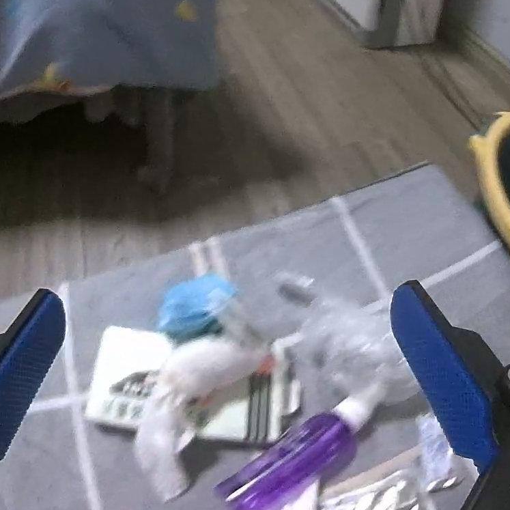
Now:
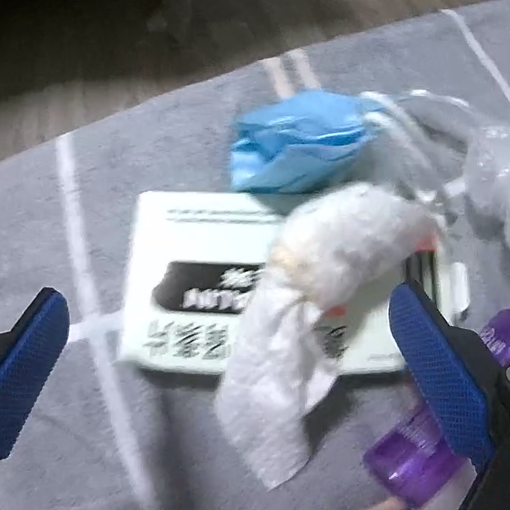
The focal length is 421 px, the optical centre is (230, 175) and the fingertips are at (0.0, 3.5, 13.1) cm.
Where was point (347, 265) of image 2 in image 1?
[199, 376]
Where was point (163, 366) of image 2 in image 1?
[109, 422]
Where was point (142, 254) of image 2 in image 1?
[103, 360]
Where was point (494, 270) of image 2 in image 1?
[325, 387]
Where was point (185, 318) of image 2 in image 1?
[123, 397]
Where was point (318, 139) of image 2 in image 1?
[198, 310]
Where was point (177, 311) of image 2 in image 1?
[118, 393]
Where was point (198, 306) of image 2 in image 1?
[130, 391]
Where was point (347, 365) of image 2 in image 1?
[207, 432]
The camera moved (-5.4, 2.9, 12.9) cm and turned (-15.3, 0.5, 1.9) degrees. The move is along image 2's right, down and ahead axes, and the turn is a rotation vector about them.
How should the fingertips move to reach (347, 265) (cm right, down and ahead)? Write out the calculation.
Match in image 1: (199, 376)
Lens distortion: noticeable, but triangulation still works here
Corrected for the turn = (199, 376) rotated by (15.3, -0.5, -1.9) degrees = (202, 252)
Disparity in x = 202 - 347 = -145 px
Pixels from centre = 202 - 230 = -28 px
Depth = (focal length * move right - pixels from centre * move ahead) / disparity = (421 * (-5.4) - (-28) * 12.9) / (-145) = (-2273.4 - (-361.2)) / (-145) = -1912.2 / (-145) = 13.2 cm
Right of the camera ~ 3.8 cm
Down from the camera ~ 3.0 cm
From the fingertips = (right, down, depth) - fingertips = (3.8, 3.0, 13.2) - (0.0, 3.5, 13.1) = (3.8, -0.5, 0.1) cm
Is that point where the fingertips would close? maybe
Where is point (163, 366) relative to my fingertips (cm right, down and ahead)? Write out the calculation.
Match in image 1: (109, 422)
Lens distortion: too large to triangulate
Depth ~ 13.8 cm
Right of the camera ~ -2.4 cm
Down from the camera ~ 6.8 cm
From the fingertips = (right, down, depth) - fingertips = (-2.4, 6.8, 13.8) - (0.0, 3.5, 13.1) = (-2.4, 3.3, 0.7) cm
Is that point where the fingertips would close? no
